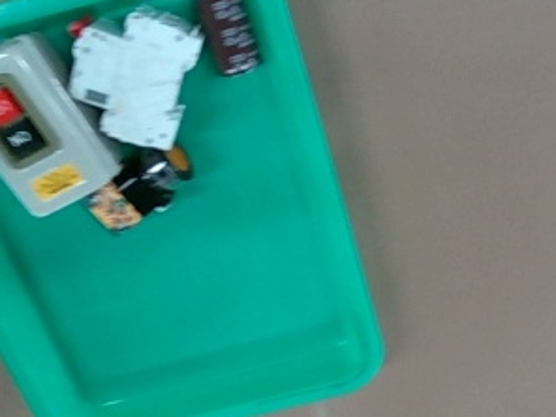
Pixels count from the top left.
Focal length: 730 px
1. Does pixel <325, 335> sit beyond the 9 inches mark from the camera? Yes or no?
yes
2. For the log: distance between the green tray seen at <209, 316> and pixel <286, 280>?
2.6 inches
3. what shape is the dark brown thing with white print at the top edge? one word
cylindrical
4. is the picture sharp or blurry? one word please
blurry
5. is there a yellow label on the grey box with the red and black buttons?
yes, there is
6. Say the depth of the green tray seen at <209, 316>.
21.8 inches
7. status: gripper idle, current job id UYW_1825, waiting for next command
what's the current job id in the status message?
the current job id is UYW_1825.
